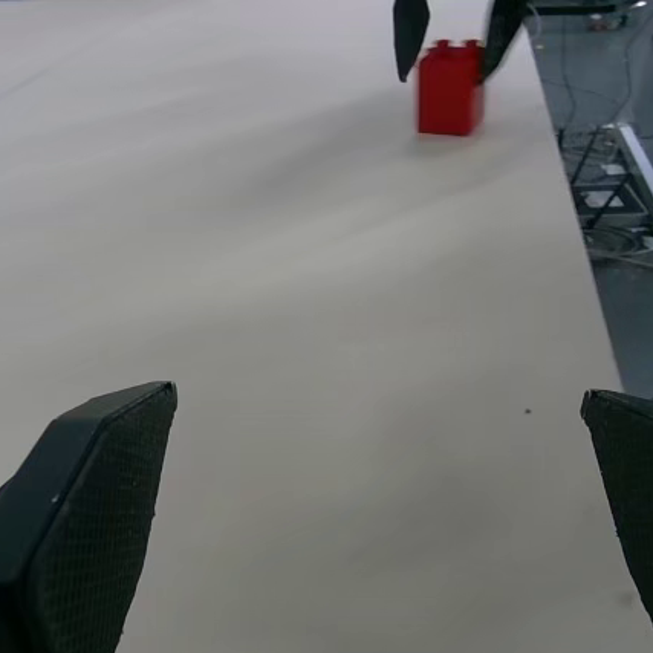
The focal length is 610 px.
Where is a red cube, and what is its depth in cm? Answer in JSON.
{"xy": [448, 87], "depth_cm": 32.4}
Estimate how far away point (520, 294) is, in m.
0.221
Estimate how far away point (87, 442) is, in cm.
7.1
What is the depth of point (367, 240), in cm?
25.8
